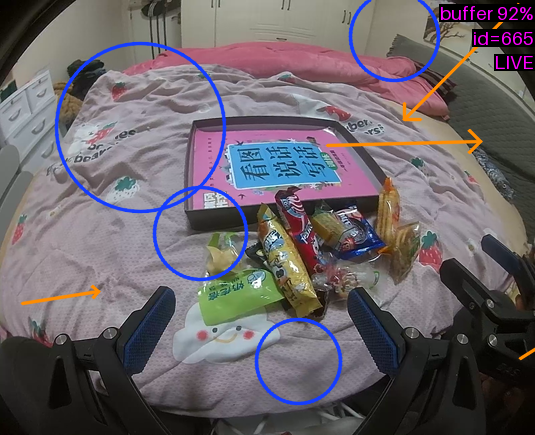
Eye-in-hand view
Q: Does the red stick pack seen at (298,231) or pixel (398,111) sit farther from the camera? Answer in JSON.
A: {"answer": "pixel (398,111)"}
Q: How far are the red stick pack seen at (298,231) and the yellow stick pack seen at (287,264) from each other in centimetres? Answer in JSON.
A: {"answer_cm": 3.9}
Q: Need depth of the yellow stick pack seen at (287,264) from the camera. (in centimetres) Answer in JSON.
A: {"answer_cm": 18.4}
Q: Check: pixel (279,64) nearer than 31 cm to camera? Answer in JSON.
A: {"answer": false}
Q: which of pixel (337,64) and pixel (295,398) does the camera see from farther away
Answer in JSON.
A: {"answer": "pixel (337,64)"}
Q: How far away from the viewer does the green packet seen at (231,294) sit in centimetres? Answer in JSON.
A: {"answer_cm": 18.5}
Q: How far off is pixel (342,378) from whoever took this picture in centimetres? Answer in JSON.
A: {"answer_cm": 15.5}
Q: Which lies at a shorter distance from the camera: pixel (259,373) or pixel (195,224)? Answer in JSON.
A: {"answer": "pixel (259,373)"}
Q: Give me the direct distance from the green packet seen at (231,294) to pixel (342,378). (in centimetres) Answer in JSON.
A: {"answer_cm": 14.3}
